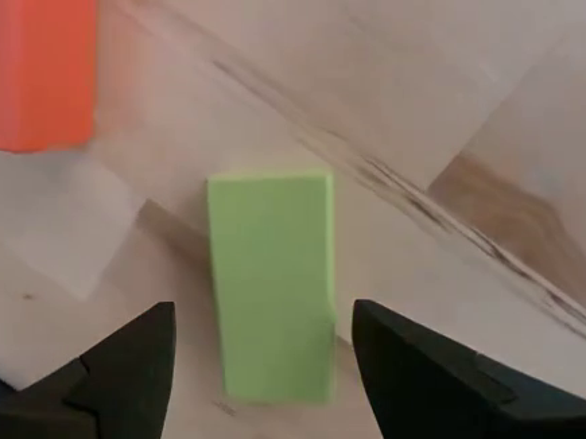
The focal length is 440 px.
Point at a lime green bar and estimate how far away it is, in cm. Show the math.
Location: (268, 208)
Edges: (215, 289), (333, 286)
Size in pixels = sqrt((333 - 215)^2 + (289 - 286)^2) = 118 px
Real size: about 2.9 cm
Distance = focal length * real size / size in pixels = 440 * 2.9 / 118 = 10.8 cm
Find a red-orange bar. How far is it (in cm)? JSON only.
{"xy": [26, 38], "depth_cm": 8.9}
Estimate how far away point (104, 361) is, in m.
0.072
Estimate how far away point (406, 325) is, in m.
0.090
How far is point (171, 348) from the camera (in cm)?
9.8
